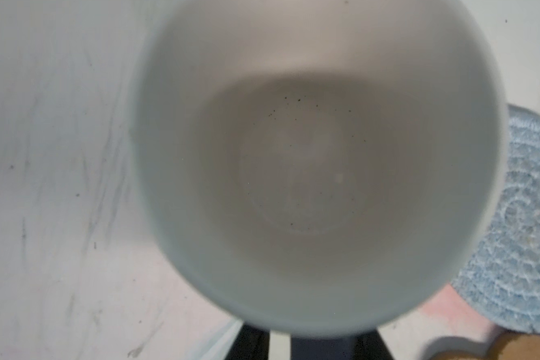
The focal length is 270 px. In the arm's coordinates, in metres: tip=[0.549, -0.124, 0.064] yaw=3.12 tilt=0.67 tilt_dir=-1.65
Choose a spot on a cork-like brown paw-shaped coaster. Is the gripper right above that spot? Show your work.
Cork-like brown paw-shaped coaster: pixel (519, 351)
Going straight down, the gripper lands at: (298, 272)
Gap right in the picture ≈ 0.114 m
Gap up in the picture ≈ -0.037 m
Picture right, in the arm's axes = (cos(yaw), sin(yaw)) = (cos(3.12), sin(3.12)) = (-1.000, 0.022)
Picture up, in the arm's axes = (-sin(yaw), cos(yaw)) = (-0.022, -1.000)
Move = gap right * picture right + gap up * picture up = 0.114 * (-1.000, 0.022) + (-0.037) * (-0.022, -1.000) = (-0.113, 0.040) m
New position = tip + move = (0.549, -0.124) + (-0.113, 0.040) = (0.436, -0.084) m
Distance to move = sqrt((-0.113)^2 + 0.040^2) = 0.120 m
Lined up (within 0.02 m)? 0.120 >= 0.02, so no
